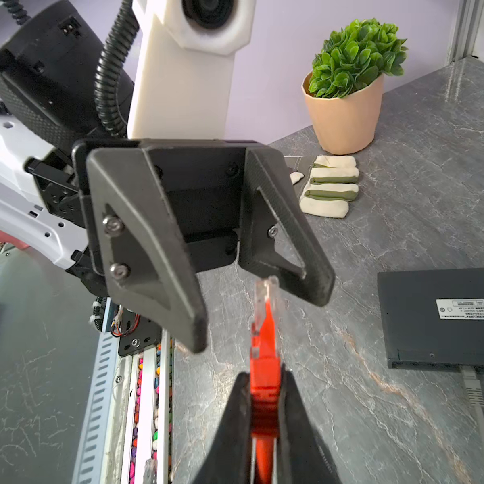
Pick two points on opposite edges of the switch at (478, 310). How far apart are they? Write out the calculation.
Physical span ≈ 10.5 cm
Edge pixels: (478, 268), (478, 370)
Span in pixels = 370 − 268 = 102 px
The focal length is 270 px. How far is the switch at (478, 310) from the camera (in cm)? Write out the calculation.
Depth = focal length × physical span / span in pixels = 270 × 10.5 / 102 = 27.8 cm
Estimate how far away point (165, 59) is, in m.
0.11
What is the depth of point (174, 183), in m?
0.13
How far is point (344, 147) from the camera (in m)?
0.51
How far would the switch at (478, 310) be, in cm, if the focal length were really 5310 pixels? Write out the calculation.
Depth = focal length × physical span / span in pixels = 5310 × 10.5 / 102 = 546.6 cm
